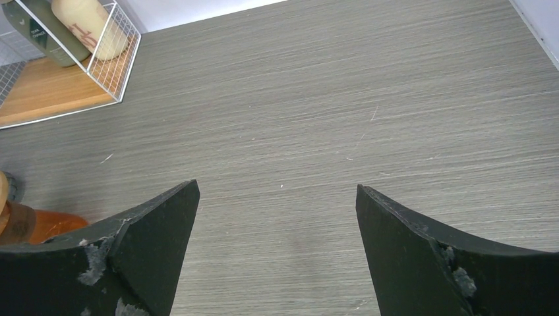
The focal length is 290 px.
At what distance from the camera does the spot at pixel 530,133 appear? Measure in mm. 339 millimetres.
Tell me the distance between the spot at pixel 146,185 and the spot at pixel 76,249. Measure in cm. 40.0 centimetres.
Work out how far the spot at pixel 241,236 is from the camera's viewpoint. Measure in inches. 14.1 inches.
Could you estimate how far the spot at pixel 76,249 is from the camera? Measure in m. 0.063 metres.
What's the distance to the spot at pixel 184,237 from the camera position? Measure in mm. 133 millimetres.
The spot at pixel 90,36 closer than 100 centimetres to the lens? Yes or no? Yes.
